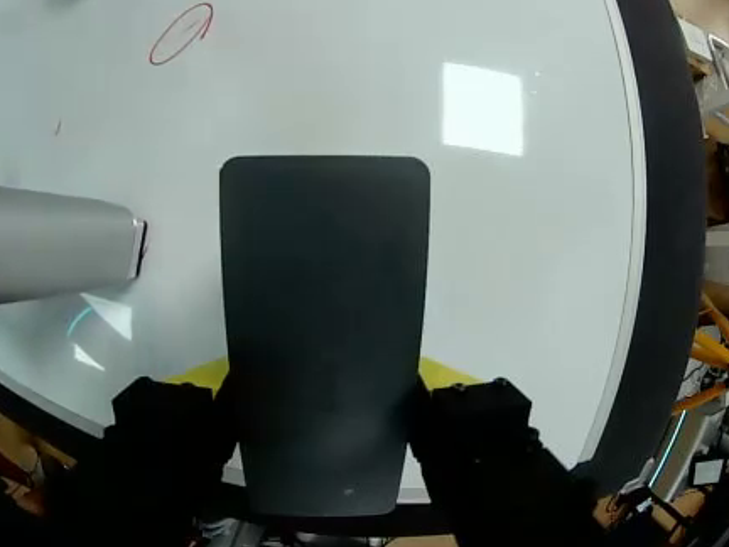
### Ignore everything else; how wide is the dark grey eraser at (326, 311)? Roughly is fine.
Somewhere near 5 centimetres.

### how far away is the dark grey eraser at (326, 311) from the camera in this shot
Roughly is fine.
I'd estimate 9 centimetres.

